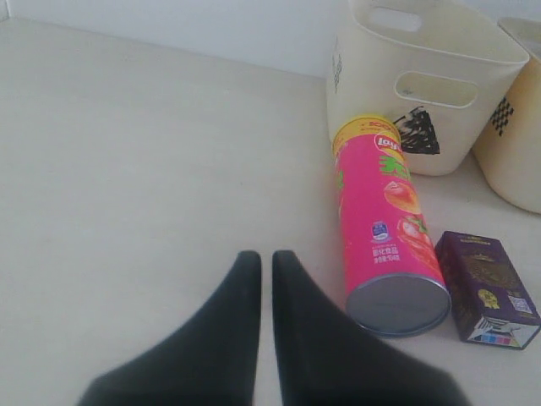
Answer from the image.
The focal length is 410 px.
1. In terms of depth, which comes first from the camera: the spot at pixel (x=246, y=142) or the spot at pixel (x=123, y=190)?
the spot at pixel (x=123, y=190)
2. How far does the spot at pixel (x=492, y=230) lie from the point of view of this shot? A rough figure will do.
17 inches
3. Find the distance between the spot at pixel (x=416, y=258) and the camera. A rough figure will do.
11 inches
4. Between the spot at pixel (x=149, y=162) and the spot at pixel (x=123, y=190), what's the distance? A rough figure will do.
2 inches
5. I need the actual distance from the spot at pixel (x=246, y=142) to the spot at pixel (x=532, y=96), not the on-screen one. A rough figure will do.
12 inches
